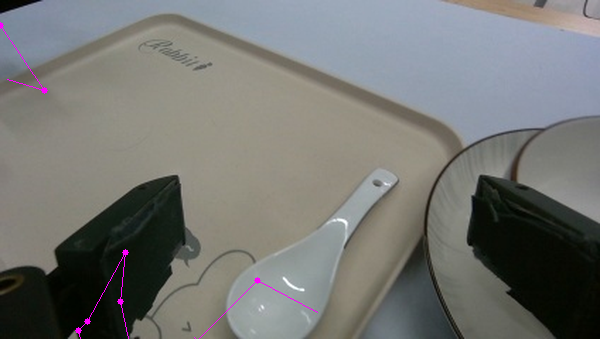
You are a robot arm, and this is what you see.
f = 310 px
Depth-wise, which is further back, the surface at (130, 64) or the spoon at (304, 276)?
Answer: surface at (130, 64)
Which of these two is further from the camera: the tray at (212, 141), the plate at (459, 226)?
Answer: tray
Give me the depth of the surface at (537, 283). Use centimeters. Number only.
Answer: 6.9
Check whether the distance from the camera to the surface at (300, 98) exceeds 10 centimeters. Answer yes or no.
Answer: yes
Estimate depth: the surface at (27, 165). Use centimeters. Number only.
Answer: 23.3
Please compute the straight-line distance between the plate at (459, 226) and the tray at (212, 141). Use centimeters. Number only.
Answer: 18.1
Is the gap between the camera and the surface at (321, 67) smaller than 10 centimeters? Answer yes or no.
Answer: no
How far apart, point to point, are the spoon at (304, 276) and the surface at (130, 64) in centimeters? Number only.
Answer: 28.8
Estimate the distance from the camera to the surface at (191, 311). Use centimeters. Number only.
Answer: 16.2
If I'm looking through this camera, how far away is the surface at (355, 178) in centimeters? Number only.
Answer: 21.3
